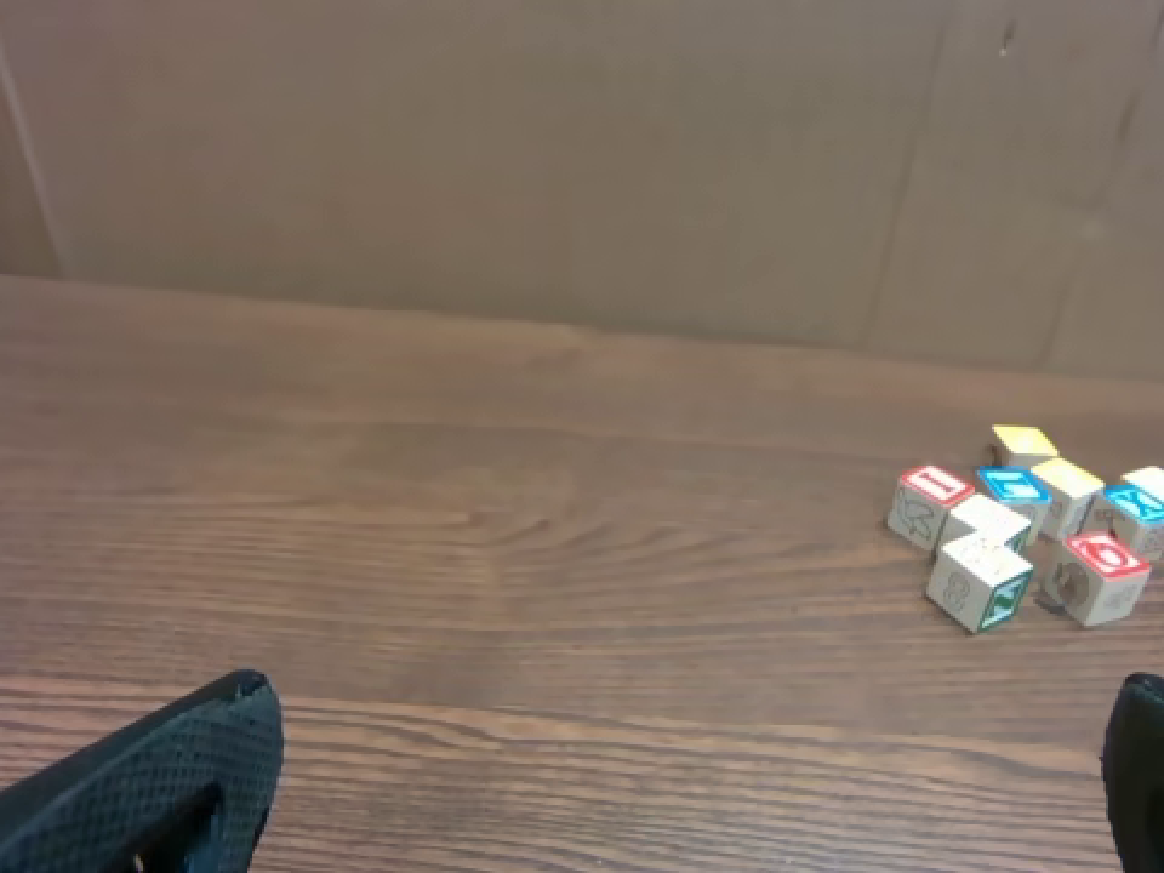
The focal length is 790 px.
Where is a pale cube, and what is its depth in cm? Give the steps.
Position in the image: (1097, 573)
Edges: (1055, 548), (1133, 606)
Apparent size = √((1133 - 1055)² + (606 - 548)²) = 97 px
Actual size ≈ 4.3 cm
Depth = focal length · actual size / apparent size = 790 · 4.3 / 97 = 35.0 cm
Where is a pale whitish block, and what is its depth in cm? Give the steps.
Position in the image: (978, 583)
Edges: (939, 553), (1018, 610)
Apparent size = √((1018 - 939)² + (610 - 553)²) = 97 px
Actual size ≈ 4.5 cm
Depth = focal length · actual size / apparent size = 790 · 4.5 / 97 = 36.6 cm
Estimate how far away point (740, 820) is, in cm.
26.6
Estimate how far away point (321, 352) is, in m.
0.538
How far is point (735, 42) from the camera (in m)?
0.529
